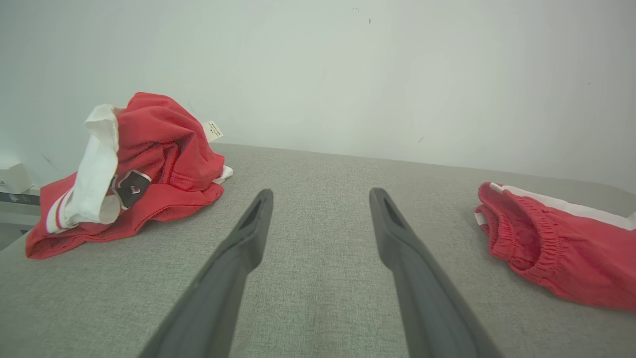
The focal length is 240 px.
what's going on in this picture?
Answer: a gripper's two dark fingers reach out over a grey surface with crumpled red and white fabric on the left and right, against a pale wall.
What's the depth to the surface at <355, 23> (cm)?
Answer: About 49.0 centimeters
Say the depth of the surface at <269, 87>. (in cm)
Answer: About 55.1 centimeters
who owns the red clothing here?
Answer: i can't tell who owns it from the photo.
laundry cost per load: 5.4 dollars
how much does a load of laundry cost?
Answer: it costs 5.4 dollars per load.
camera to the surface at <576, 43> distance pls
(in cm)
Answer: About 49.5 centimeters
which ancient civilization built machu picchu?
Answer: the inca built machu picchu.
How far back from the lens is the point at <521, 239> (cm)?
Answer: About 22.8 centimeters
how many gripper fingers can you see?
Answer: two fingers
